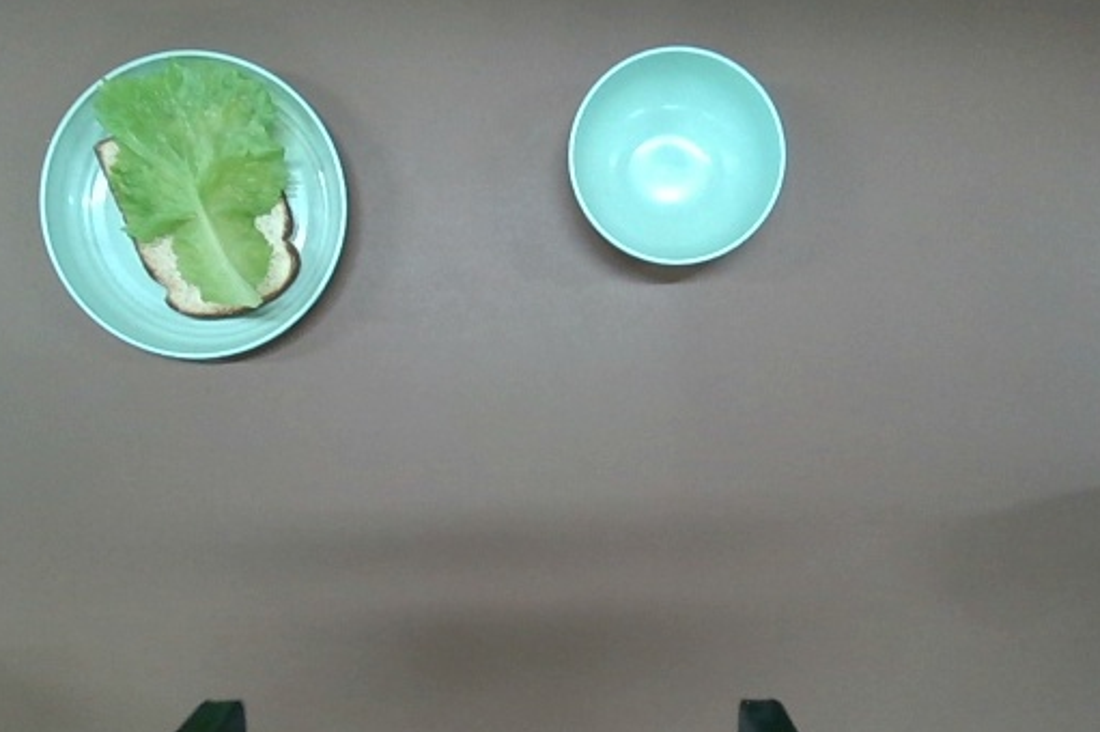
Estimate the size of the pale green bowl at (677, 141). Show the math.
Physical size ≈ 13.5 cm
Opposite edges: (677, 46), (677, 263)
Apparent size = 263 − 46 = 217 px
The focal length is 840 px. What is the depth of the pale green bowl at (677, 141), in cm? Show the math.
Distance = focal length × physical size / apparent size = 840 × 13.5 / 217 = 52.3 cm
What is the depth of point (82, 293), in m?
0.55
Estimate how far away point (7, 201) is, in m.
0.56
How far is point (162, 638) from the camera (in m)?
0.58
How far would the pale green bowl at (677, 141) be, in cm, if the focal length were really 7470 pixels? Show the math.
Distance = focal length × physical size / apparent size = 7470 × 13.5 / 217 = 464.7 cm
